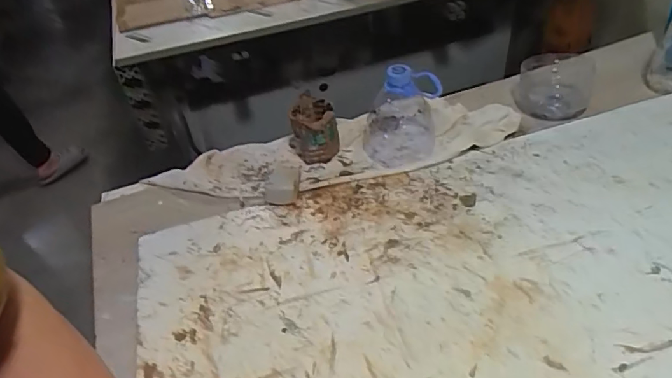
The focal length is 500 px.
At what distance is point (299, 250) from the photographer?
590 millimetres

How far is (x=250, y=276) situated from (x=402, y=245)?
0.178 metres

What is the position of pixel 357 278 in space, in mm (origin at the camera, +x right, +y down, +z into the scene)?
(24, 98, 546)

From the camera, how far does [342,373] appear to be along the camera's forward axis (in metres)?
0.465

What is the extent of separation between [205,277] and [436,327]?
263 millimetres

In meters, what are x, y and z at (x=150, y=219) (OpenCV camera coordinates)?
(-0.249, 0.041, 0.668)

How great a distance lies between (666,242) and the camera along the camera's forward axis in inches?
21.49

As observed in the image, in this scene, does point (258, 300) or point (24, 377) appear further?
point (258, 300)

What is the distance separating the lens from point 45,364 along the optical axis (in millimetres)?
353

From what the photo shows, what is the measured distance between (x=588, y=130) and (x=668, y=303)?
29.4cm

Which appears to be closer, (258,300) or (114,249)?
(258,300)

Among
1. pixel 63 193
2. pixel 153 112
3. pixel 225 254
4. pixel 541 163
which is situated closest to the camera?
pixel 225 254

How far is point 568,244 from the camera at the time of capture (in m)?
0.556

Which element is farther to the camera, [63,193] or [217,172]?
[63,193]

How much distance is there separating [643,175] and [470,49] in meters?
1.469

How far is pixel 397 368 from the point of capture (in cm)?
46.2

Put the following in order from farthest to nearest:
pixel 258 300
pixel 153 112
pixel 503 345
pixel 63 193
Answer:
pixel 63 193 > pixel 153 112 > pixel 258 300 > pixel 503 345

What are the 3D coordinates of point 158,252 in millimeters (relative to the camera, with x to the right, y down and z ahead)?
(-216, 77, 605)

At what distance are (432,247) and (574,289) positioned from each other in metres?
0.152

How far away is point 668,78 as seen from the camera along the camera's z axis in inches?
29.79

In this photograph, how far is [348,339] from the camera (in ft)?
1.612

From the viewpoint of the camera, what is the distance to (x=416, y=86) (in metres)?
0.664

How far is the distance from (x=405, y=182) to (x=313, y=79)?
3.719ft
